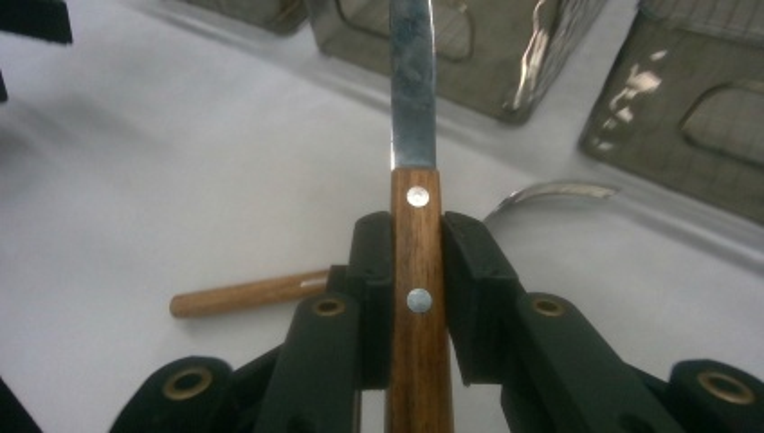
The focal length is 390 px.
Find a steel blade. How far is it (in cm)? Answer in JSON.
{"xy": [411, 36], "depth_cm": 10.7}
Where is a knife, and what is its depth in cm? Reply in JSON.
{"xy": [420, 370], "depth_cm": 7.4}
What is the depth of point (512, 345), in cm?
6.9
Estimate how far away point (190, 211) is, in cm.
20.9
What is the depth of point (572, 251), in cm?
17.7
